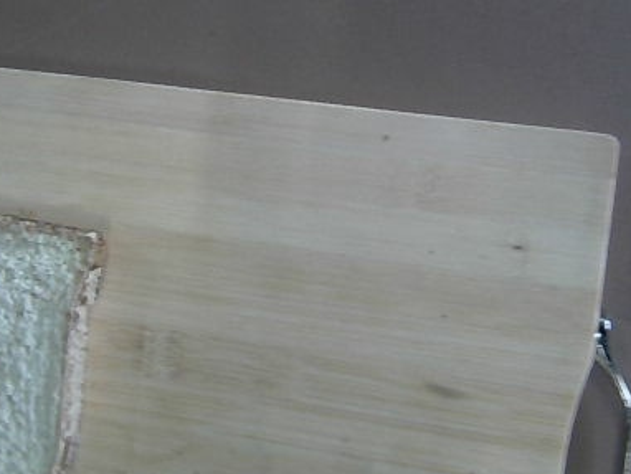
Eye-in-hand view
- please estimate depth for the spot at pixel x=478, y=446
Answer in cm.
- 27.9 centimetres
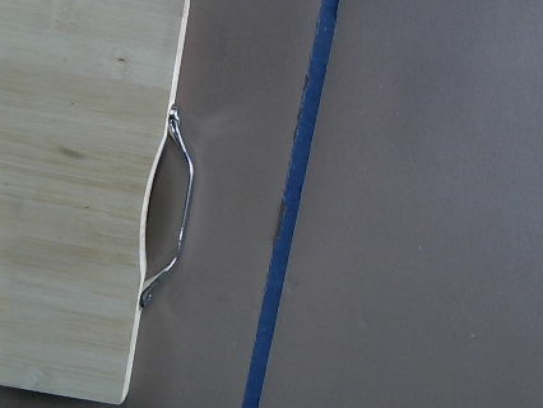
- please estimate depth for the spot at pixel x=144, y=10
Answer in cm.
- 31.6 centimetres
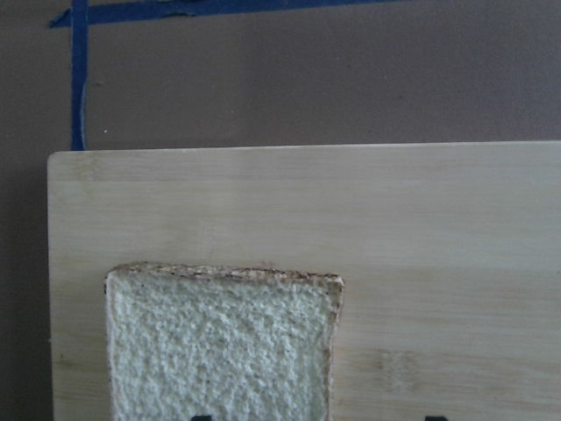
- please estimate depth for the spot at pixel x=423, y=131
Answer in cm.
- 19.1 centimetres
